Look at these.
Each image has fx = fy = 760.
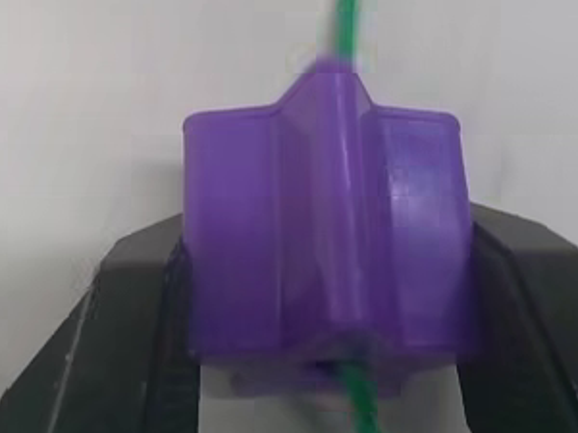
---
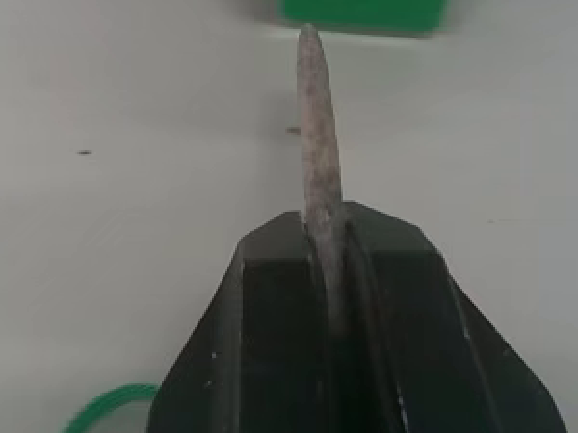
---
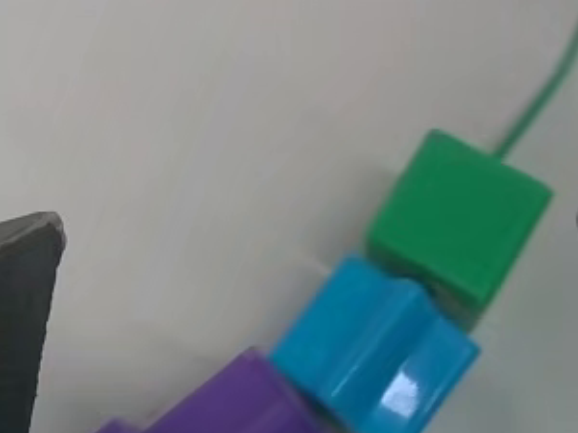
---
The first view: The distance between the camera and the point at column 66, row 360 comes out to 68 millimetres.
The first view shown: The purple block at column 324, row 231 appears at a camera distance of 76 millimetres.
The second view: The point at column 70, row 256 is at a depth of 110 millimetres.
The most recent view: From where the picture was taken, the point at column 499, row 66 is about 207 millimetres away.
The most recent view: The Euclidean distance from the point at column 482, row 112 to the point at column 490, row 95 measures 5 millimetres.
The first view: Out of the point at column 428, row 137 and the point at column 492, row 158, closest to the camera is the point at column 428, row 137.
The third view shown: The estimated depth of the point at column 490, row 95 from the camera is 205 millimetres.
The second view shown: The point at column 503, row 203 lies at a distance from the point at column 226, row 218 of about 42 millimetres.
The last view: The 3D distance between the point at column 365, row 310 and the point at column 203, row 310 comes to 53 millimetres.
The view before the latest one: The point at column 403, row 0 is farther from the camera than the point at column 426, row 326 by 55 millimetres.
